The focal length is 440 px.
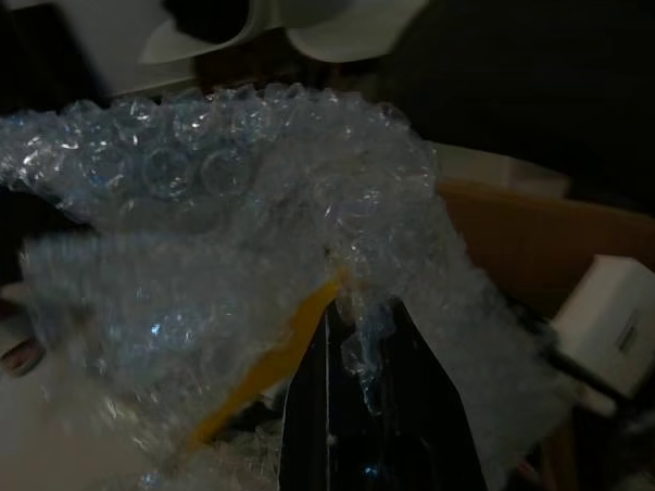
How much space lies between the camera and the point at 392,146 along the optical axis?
0.407ft

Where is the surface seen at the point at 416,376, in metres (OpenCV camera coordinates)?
(0.015, 0.022, 0.075)

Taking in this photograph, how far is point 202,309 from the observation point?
0.444 feet

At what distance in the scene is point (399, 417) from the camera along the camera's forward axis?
68 millimetres

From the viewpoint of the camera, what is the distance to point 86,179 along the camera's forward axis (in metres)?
0.128

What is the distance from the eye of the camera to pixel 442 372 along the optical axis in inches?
3.08

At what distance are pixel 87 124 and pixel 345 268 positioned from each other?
0.291 feet

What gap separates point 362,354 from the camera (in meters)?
0.078

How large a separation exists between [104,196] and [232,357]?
6.1cm

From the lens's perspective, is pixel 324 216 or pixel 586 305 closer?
pixel 324 216

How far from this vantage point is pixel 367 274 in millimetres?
96

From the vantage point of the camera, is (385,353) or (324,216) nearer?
(385,353)

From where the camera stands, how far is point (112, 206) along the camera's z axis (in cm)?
13.3

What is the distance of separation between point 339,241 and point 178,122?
0.062 metres

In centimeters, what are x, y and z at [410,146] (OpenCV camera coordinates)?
(2.3, -2.8, 12.5)

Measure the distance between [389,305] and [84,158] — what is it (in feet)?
0.324

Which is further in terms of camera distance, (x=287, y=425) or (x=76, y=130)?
(x=76, y=130)

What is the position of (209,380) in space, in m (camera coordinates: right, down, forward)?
(-0.037, 0.042, 0.138)

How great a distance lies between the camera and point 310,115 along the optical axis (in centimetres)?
12.8

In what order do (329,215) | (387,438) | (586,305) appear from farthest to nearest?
(586,305)
(329,215)
(387,438)

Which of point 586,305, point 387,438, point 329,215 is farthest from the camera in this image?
point 586,305

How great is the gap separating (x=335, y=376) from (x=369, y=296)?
19 mm
